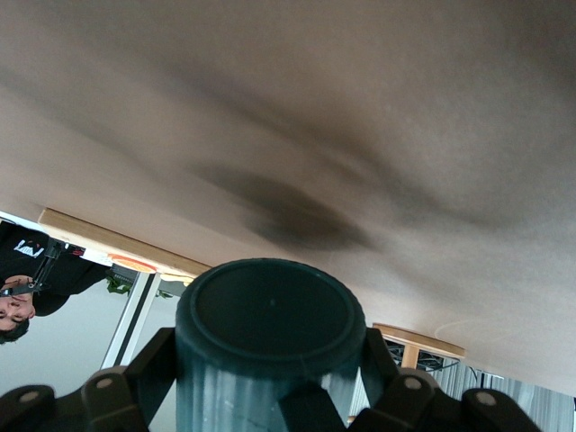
The point at (554, 165) is how far from the camera?
[A] 7.0 centimeters
[B] 4.5 centimeters
[C] 3.0 centimeters
[D] 10.7 centimeters
A
How far off is the point at (15, 183) from whoever took this picture?
[A] 54.5 centimeters
[B] 26.5 centimeters
B
Find the depth of the point at (182, 49).
[A] 7.0 centimeters
[B] 10.1 centimeters
[C] 3.3 centimeters
[D] 4.8 centimeters
A
Which of the point at (29, 28) or the point at (274, 219) is the shorter distance from the camera?
[A] the point at (274, 219)
[B] the point at (29, 28)
B
The point at (229, 166) is how far from the camera?
[A] 6.2 centimeters
[B] 11.9 centimeters
B
How far back from the lens is the point at (273, 182)?
[A] 12.1 centimeters
[B] 6.9 centimeters
A
